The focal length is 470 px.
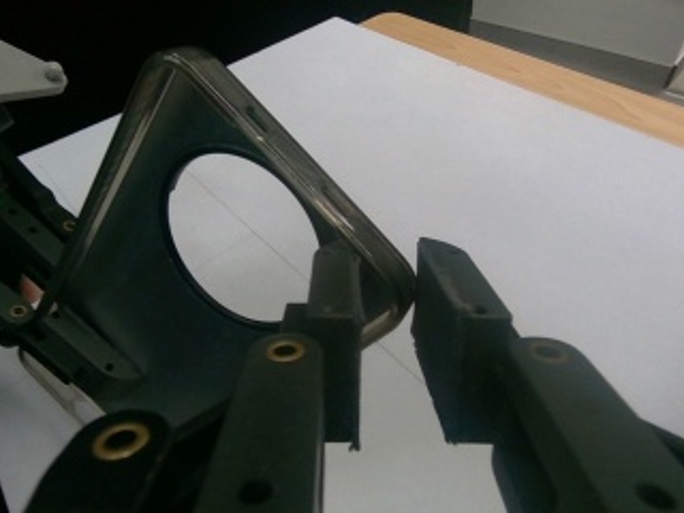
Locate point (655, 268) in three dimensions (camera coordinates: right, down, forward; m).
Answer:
(0.202, 0.008, 0.298)

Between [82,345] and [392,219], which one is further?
[392,219]

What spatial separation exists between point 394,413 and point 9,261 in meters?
0.19

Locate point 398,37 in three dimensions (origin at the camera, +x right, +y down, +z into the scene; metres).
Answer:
(0.073, -0.281, 0.594)

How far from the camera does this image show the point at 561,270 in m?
0.30

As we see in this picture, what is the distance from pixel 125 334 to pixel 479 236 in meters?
0.24

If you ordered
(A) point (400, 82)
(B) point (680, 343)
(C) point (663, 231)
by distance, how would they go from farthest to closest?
(A) point (400, 82)
(C) point (663, 231)
(B) point (680, 343)

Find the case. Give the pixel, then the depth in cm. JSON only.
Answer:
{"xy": [244, 204], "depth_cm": 37.1}

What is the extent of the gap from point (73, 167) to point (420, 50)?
37.6cm

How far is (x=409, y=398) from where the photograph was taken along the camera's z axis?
0.26 m

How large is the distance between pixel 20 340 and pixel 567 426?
0.579 feet

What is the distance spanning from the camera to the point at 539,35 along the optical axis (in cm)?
176.5

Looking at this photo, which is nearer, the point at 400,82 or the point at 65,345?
the point at 65,345

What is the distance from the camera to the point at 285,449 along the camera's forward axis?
0.05 m

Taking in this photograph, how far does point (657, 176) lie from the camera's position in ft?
1.16

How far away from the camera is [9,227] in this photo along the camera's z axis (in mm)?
177

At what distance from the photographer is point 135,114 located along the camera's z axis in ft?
0.35

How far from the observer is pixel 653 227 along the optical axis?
32.0 centimetres
